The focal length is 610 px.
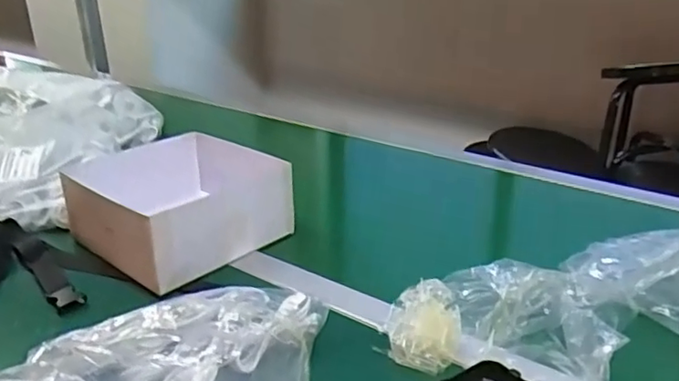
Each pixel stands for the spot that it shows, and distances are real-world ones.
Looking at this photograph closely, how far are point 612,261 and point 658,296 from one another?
0.054 m

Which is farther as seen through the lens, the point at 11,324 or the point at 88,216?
the point at 88,216

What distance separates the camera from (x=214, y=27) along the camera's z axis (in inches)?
80.59

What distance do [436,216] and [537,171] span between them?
0.924 feet

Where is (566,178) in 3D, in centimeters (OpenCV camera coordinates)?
(35.3, -1.9, 95.3)

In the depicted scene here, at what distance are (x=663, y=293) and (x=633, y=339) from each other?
2.50 inches

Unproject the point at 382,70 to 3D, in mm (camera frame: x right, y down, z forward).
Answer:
(176, -487, 2483)

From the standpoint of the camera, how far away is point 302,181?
2.297 meters

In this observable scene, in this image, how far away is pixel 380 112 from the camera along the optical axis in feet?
8.399

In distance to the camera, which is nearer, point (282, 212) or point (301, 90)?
point (282, 212)

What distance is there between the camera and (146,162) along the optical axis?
79.0cm

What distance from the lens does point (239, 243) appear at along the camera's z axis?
2.319 ft

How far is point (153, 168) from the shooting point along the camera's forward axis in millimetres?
797

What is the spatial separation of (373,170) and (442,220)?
0.175 m

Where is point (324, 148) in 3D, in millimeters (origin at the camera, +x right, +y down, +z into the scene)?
(-59, -166, 2401)

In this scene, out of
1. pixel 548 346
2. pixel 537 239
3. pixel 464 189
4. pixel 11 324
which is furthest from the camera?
pixel 464 189

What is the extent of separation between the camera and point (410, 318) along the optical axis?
0.566 m

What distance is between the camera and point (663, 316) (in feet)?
1.940

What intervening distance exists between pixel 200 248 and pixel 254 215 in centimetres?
7.7

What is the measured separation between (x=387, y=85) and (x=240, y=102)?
0.660 meters

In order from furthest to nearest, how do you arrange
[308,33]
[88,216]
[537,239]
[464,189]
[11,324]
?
[308,33] → [464,189] → [537,239] → [88,216] → [11,324]

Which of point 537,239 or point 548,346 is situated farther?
point 537,239

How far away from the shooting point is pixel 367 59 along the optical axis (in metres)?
2.458
